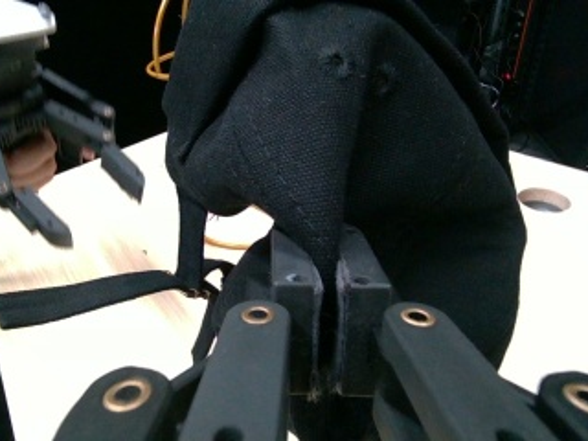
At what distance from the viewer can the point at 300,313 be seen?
7.9 centimetres

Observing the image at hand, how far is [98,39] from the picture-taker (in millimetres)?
1117

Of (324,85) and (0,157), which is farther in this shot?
(0,157)

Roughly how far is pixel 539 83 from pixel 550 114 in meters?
0.173

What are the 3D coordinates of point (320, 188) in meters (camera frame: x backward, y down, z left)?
(-0.087, -0.007, -0.006)

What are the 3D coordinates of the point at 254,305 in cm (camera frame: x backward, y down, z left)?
(-7.3, 1.6, 0.7)

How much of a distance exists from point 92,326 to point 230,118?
1.091 ft

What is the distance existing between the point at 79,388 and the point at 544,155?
186.8 centimetres

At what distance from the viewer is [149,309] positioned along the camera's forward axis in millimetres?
365

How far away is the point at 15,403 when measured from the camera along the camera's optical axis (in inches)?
11.77

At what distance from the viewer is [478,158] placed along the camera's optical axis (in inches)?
4.31

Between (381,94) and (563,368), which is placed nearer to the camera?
(381,94)

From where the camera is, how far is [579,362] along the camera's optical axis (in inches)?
11.38

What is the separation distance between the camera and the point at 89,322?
1.174 ft

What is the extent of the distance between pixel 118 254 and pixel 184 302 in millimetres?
121

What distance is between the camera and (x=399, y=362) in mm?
65

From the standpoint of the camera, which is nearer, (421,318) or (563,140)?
(421,318)

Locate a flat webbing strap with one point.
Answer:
(90, 296)
